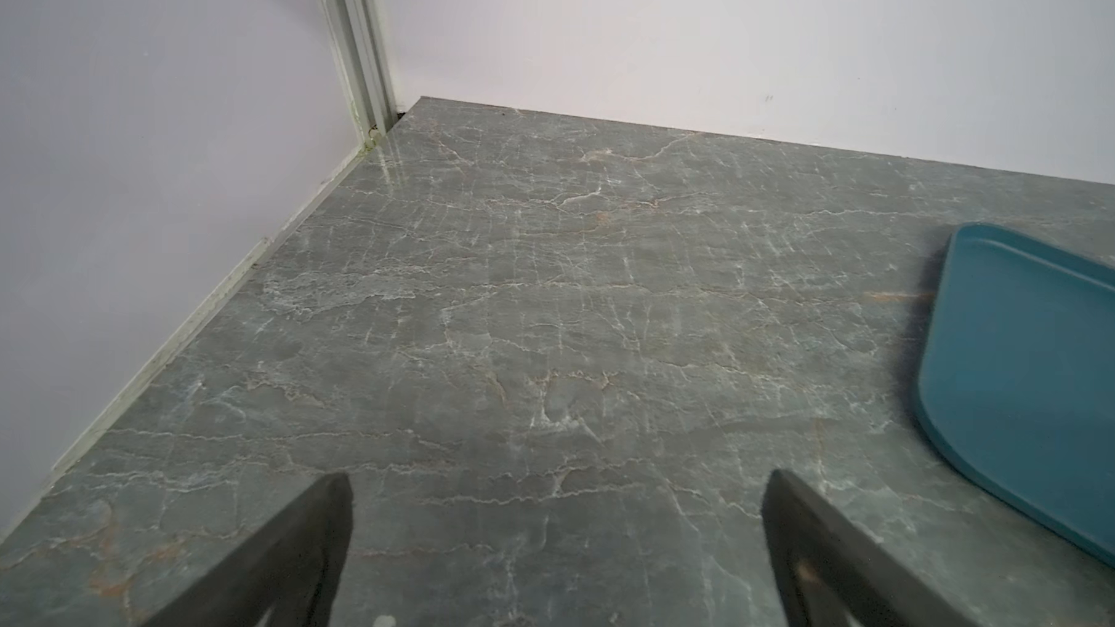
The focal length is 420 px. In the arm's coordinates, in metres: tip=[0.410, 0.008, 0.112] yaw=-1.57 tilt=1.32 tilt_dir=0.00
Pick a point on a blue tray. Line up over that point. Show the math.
Blue tray: at (1024, 386)
Going straight down, the gripper lands at: (538, 605)
Error right in the image ≈ 0.259 m
Error up in the image ≈ 0.089 m
Image right, in the arm's axes = (cos(yaw), sin(yaw)) = (cos(-1.57), sin(-1.57)) = (0.001, -1.000)
Image up, in the arm's axes = (-sin(yaw), cos(yaw)) = (1.000, 0.001)
Move = error right · image right + error up · image up = 0.259 · (0.001, -1.000) + 0.089 · (1.000, 0.001) = (0.089, -0.259) m
New position = tip + move = (0.410, 0.008) + (0.089, -0.259) = (0.499, -0.251) m
Distance to move = √(0.089² + (-0.259)²) = 0.274 m
Lined up already (within 0.02 m)? 0.274 ≥ 0.02, so no
